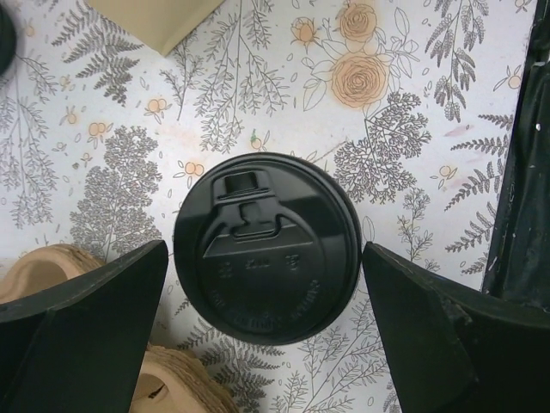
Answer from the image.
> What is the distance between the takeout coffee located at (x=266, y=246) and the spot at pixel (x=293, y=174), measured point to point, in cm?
About 3.3 centimeters
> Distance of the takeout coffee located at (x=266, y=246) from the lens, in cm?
About 14.7 centimeters
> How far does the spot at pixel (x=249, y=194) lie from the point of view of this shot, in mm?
About 146 millimeters
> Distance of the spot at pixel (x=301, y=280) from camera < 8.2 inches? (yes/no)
Yes
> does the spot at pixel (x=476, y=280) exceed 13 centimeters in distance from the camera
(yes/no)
Yes
